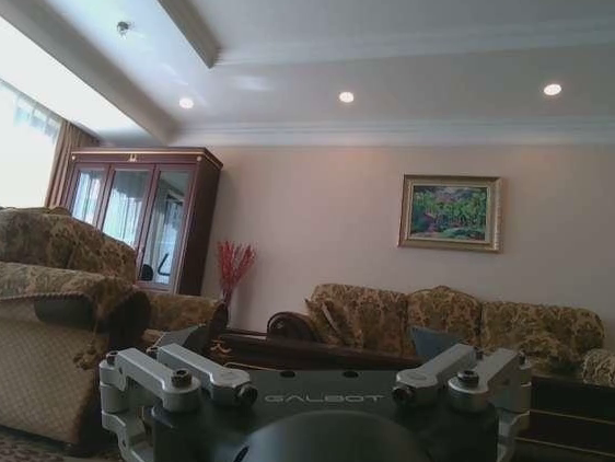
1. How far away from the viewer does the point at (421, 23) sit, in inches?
114 inches
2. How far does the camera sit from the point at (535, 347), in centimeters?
282 centimeters
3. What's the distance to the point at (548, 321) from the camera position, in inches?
118 inches
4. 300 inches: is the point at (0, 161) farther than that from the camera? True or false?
false
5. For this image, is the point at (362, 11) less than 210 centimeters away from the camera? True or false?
false
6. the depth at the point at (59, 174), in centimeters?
424 centimeters
